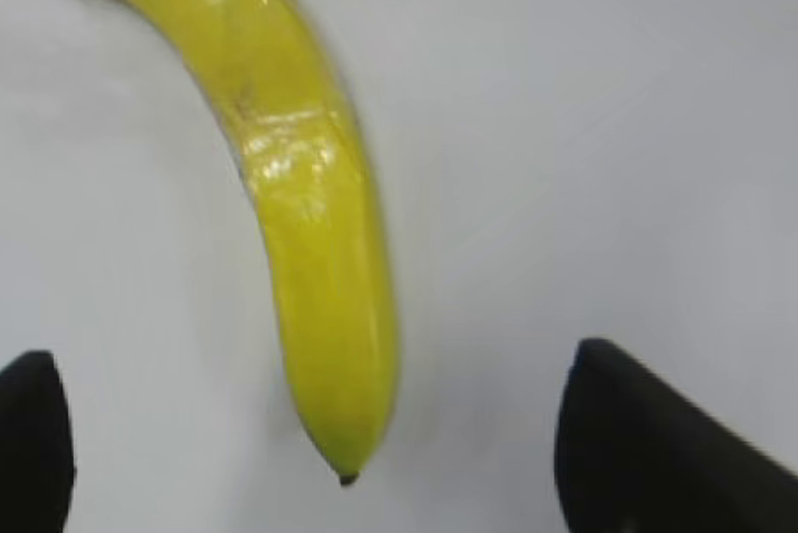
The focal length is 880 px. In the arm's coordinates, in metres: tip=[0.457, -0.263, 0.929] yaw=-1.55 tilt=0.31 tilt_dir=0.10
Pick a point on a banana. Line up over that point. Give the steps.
Banana: at (273, 146)
Going straight down, the gripper lands at: (325, 285)
Error right in the image ≈ -0.013 m
Error up in the image ≈ 0.036 m
Image right, in the arm's axes = (cos(yaw), sin(yaw)) = (cos(-1.55), sin(-1.55)) = (0.021, -1.000)
Image up, in the arm's axes = (-sin(yaw), cos(yaw)) = (1.000, 0.021)
Move = error right × image right + error up × image up = -0.013 × (0.021, -1.000) + 0.036 × (1.000, 0.021) = (0.036, 0.014) m
Target = tip + move = (0.457, -0.263) + (0.036, 0.014) = (0.493, -0.249) m
Distance to move = √(0.036² + 0.014²) = 0.039 m
Lined up before moving (within 0.02 m)? 0.039 ≥ 0.02, so no
